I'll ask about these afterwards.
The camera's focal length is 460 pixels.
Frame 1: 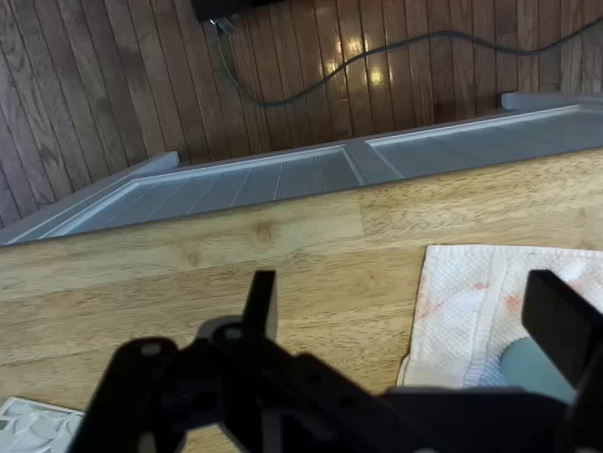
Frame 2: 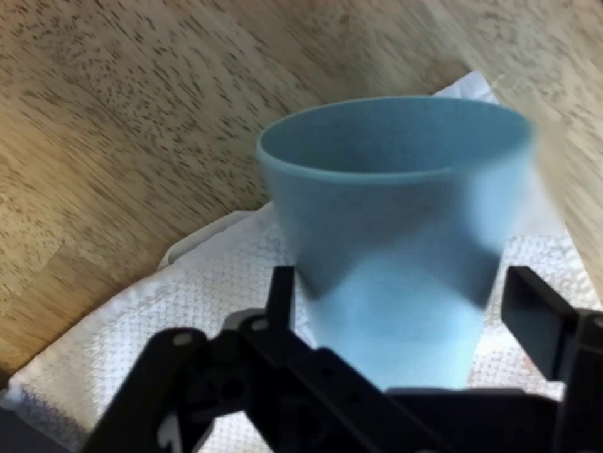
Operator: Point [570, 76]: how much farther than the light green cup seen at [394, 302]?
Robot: 5.6 centimeters.
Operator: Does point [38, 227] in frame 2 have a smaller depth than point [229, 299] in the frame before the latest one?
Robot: Yes.
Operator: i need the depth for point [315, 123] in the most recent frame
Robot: 18.1 centimeters.
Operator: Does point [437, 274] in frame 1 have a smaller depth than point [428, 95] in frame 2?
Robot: No.
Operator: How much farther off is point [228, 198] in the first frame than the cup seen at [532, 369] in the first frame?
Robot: 19.1 centimeters.
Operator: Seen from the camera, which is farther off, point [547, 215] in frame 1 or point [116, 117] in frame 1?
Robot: Point [116, 117] in frame 1.
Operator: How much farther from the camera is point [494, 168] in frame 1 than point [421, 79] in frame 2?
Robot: 19.3 centimeters.
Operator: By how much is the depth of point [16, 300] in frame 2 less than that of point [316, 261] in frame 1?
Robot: 18.5 centimeters.
